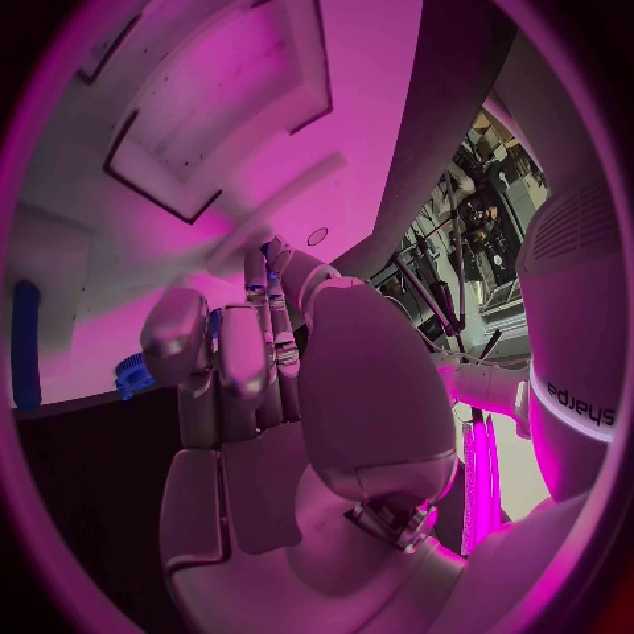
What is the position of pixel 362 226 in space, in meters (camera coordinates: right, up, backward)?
(0.064, 0.091, -0.209)

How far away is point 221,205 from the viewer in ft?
0.267

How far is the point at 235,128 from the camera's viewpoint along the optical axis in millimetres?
43

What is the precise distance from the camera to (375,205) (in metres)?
0.180

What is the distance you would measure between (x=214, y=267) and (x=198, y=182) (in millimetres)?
75

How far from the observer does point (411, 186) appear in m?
0.185

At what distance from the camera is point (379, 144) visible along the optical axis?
0.099m

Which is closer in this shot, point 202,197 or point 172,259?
point 202,197

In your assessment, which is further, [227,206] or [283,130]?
[227,206]

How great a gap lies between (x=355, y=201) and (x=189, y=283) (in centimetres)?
15.2

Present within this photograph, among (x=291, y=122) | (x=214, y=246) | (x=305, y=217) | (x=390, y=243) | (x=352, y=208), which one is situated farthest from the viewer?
(x=390, y=243)

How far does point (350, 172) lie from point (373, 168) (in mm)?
25

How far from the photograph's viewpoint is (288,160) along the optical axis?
0.264ft

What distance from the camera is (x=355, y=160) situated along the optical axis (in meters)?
0.104

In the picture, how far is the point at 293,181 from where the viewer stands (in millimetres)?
95

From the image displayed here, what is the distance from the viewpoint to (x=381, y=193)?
16.3 cm

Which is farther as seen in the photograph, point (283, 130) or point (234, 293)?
point (234, 293)

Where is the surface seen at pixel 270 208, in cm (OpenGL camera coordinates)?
(-2.6, 5.4, -10.1)

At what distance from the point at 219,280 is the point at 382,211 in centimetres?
20.4

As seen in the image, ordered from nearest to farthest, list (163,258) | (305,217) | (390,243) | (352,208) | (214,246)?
(163,258) < (214,246) < (305,217) < (352,208) < (390,243)

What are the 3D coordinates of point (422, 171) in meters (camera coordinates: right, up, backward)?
(0.130, 0.138, -0.160)

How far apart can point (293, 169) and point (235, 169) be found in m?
0.043

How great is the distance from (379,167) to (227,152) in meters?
0.126
